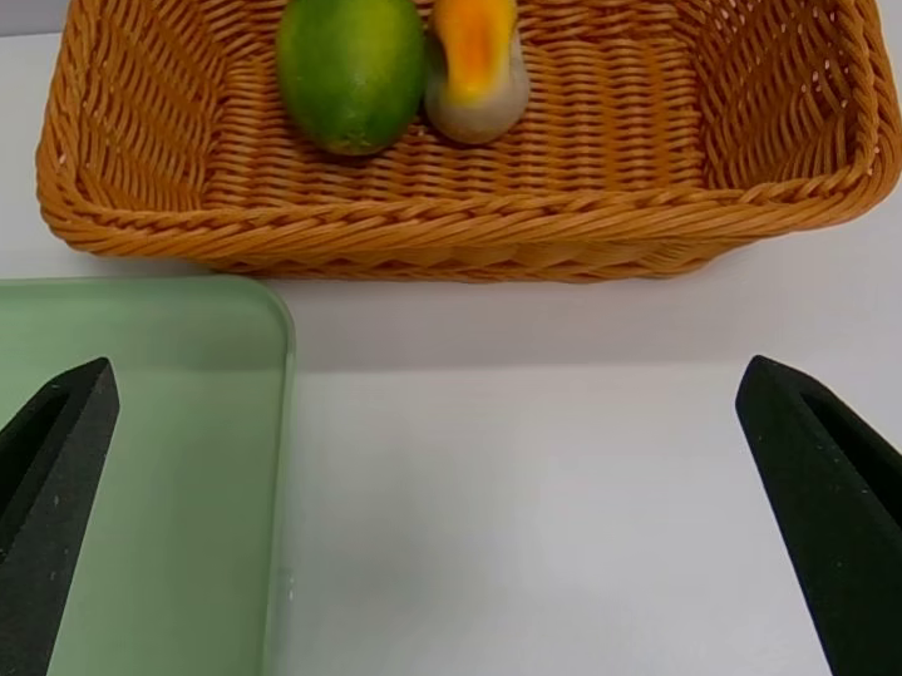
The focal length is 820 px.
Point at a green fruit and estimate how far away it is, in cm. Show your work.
Location: (350, 39)
Edge pixels: (277, 62), (423, 58)
Apparent size = √((423 − 277)² + (62 − 58)²) = 146 px
True size ≈ 6.1 cm
Depth = focal length × true size / apparent size = 820 × 6.1 / 146 = 34.3 cm
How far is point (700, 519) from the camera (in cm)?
31.9
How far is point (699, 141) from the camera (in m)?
0.365
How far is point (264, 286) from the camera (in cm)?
37.8
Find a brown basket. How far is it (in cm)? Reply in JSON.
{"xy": [706, 139], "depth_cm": 36.2}
